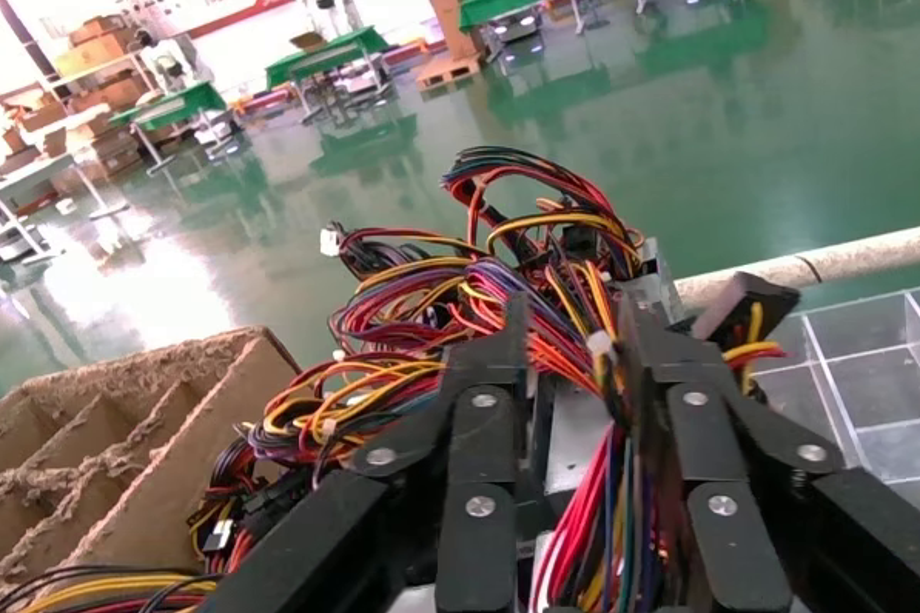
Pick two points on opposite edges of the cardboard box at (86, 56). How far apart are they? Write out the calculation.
True size ≈ 75.4 cm
Edge pixels: (56, 68), (132, 38)
Size in pixels = √((132 - 56)² + (68 - 38)²) = 82 px
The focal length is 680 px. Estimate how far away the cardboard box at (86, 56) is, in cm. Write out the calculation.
Distance = focal length × true size / size in pixels = 680 × 75.4 / 82 = 625.3 cm
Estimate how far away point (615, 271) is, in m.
0.431
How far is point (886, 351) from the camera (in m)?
0.510
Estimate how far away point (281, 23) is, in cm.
681.9
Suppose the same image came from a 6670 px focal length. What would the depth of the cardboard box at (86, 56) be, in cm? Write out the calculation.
Distance = focal length × true size / size in pixels = 6670 × 75.4 / 82 = 6133.1 cm
